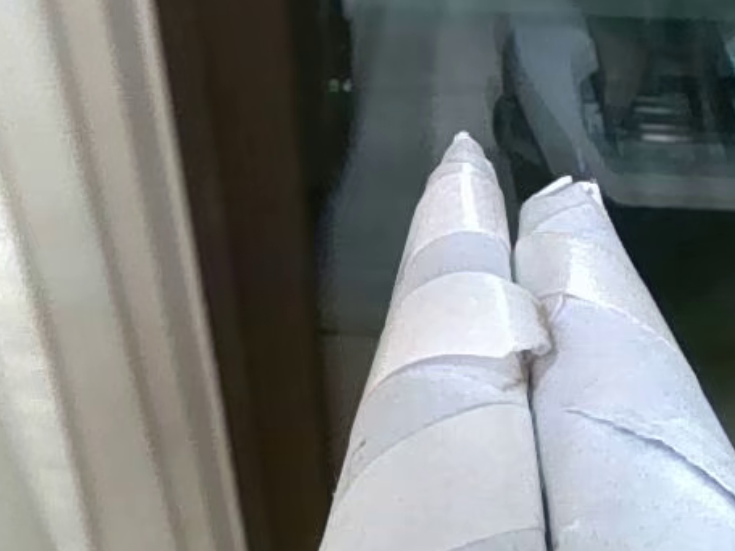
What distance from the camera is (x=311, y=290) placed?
93.5cm

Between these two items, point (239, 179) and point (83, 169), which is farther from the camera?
point (239, 179)

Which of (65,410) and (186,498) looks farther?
(186,498)

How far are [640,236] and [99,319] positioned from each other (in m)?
0.46

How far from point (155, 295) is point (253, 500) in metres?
0.41

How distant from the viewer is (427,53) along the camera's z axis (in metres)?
0.80

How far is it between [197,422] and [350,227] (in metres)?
0.23

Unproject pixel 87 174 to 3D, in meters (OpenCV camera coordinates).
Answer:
(-0.174, -0.062, 0.661)

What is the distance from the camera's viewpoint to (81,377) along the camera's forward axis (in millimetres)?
729

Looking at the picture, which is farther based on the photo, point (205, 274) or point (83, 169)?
point (205, 274)

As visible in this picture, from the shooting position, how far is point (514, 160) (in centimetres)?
85.5

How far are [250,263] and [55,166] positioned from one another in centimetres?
30.5

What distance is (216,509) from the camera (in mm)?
1044

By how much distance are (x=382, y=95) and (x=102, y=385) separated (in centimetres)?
30.9

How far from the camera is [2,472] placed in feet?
2.47

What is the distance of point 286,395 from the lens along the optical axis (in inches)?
40.61

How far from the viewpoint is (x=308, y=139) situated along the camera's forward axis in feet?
2.75

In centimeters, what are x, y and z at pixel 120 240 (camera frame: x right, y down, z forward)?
(-16.9, -2.3, 72.8)

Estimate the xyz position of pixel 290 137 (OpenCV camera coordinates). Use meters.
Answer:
(-0.059, -0.107, 0.827)

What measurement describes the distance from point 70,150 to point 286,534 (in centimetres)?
66.4

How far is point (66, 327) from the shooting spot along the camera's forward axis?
0.69 m
